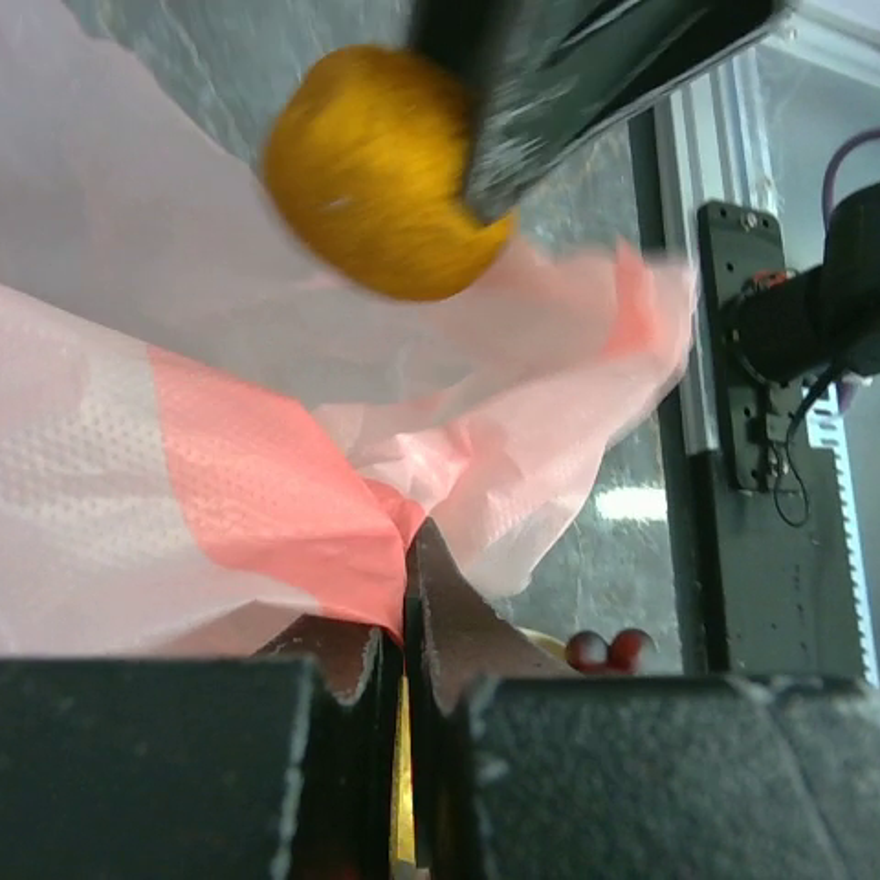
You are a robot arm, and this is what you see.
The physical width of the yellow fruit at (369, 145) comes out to 6.0 cm.
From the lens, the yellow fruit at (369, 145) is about 15.2 cm away.
